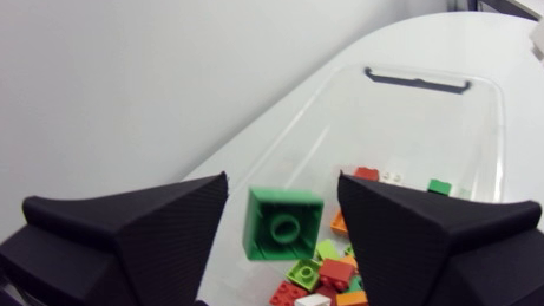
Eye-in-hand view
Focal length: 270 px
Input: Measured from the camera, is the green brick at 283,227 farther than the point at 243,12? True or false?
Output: false
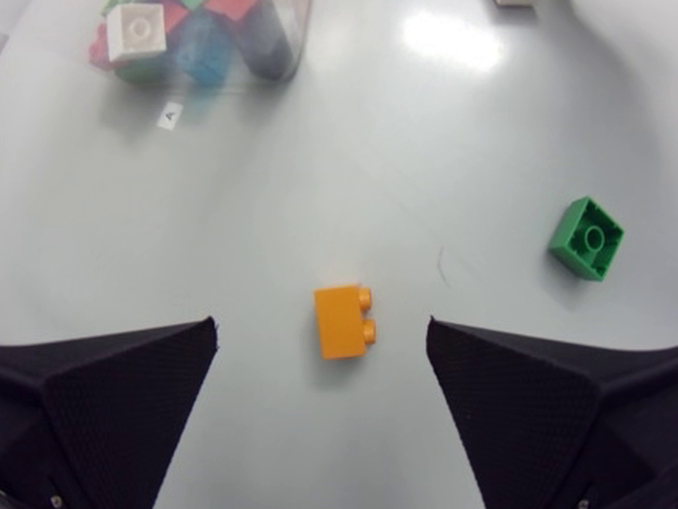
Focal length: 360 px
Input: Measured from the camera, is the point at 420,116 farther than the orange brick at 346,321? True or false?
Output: true
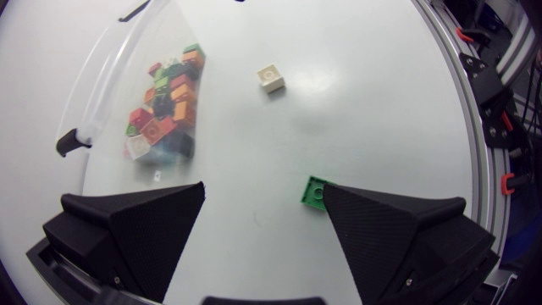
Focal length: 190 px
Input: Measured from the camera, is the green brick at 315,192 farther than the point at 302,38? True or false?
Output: false
